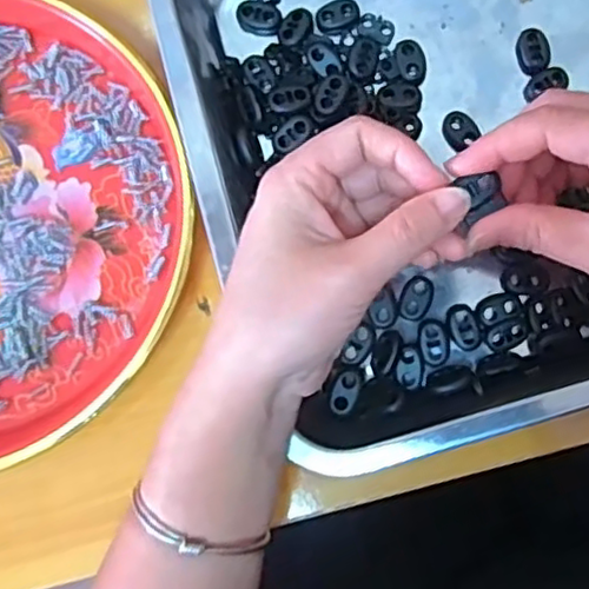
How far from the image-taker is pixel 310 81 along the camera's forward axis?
357mm

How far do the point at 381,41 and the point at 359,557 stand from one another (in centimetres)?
25.7

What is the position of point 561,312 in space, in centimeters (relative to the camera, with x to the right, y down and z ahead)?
(12.7, 0.9, 34.4)

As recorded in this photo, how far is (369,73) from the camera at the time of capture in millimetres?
355

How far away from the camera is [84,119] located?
0.374 metres

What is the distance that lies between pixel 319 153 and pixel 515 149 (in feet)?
0.245

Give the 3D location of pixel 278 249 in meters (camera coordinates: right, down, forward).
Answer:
(-0.005, -0.017, 0.274)

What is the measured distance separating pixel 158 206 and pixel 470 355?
0.540 ft

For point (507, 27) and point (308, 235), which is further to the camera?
point (507, 27)

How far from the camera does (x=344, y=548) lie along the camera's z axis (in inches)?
15.18

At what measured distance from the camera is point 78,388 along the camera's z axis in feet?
1.216

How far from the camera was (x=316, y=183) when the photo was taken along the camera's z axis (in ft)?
0.930

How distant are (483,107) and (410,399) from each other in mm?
146

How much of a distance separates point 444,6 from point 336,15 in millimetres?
55

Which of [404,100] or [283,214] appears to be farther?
[404,100]

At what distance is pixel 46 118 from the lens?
379 millimetres

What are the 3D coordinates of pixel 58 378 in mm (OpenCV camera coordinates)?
(-106, 37, 370)

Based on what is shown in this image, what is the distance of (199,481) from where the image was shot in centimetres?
28.2

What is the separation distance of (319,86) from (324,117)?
0.051 feet

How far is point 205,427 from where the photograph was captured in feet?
0.911

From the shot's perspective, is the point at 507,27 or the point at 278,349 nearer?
the point at 278,349
